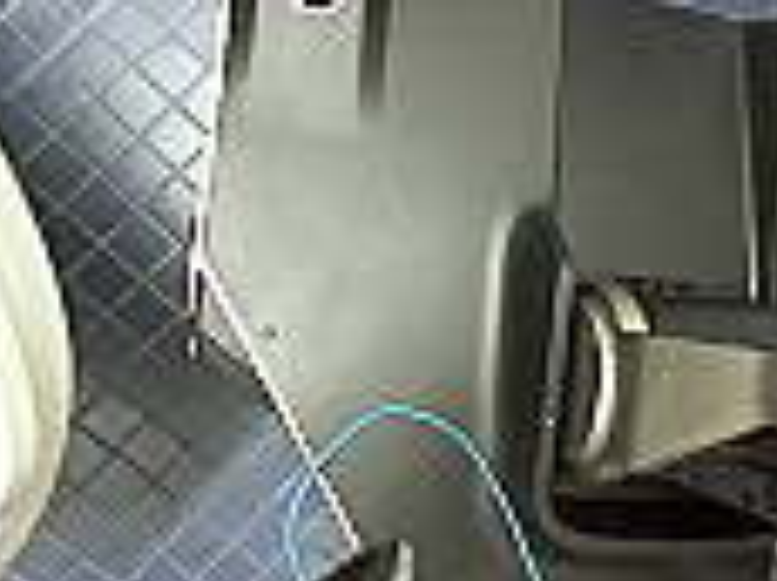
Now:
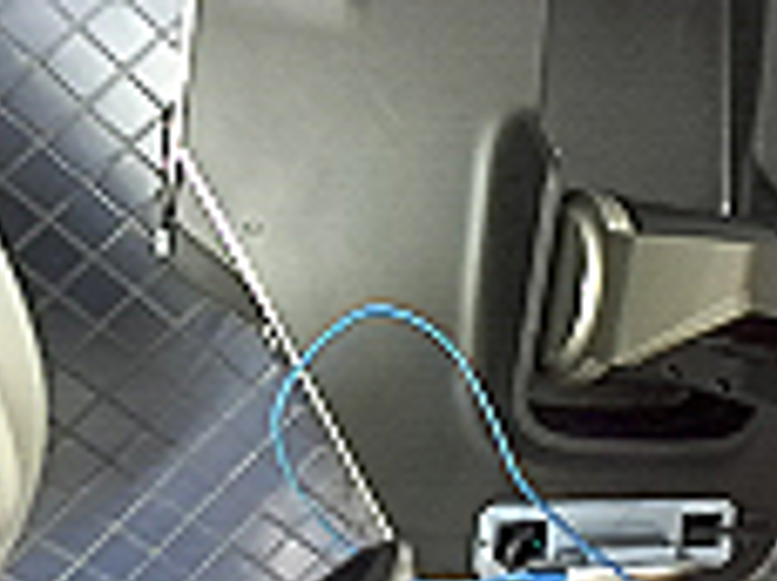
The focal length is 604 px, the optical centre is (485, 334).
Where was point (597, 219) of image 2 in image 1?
[611, 319]
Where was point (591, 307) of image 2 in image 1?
[607, 408]
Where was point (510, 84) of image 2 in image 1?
[523, 180]
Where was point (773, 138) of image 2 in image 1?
out of view
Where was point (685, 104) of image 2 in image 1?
[706, 184]
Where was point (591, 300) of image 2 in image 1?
[607, 401]
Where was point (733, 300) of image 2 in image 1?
[748, 411]
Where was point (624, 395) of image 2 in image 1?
[653, 488]
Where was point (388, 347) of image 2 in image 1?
[405, 445]
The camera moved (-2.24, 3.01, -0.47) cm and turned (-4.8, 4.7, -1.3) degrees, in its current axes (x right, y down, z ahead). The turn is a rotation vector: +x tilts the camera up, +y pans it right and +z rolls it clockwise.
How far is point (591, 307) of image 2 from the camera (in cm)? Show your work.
Same point in image 1: (607, 408)
Lens distortion: small
Corrected for the turn = (607, 408) rotated by (4.8, -4.7, 1.3) degrees = (554, 359)
Disparity in y = 359 - 307 = 52 px
Pixels from centre = 359 - 334 = 25 px
Depth = (focal length * move down - pixels from centre * move ahead) / disparity = (604 * 3.01 - 25 * (-0.47)) / 52 = (1818.04 - (-11.75)) / 52 = 1829.79 / 52 = 35.2 cm
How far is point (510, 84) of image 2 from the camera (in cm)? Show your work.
Same point in image 1: (523, 180)
Lens distortion: small
Corrected for the turn = (523, 180) rotated by (4.8, -4.7, 1.3) degrees = (478, 126)
Disparity in y = 126 - 84 = 42 px
Pixels from centre = 126 - 334 = -208 px
Depth = (focal length * move down - pixels from centre * move ahead) / disparity = (604 * 3.01 - (-208) * (-0.47)) / 42 = (1818.04 - 97.76) / 42 = 1720.28 / 42 = 41.0 cm
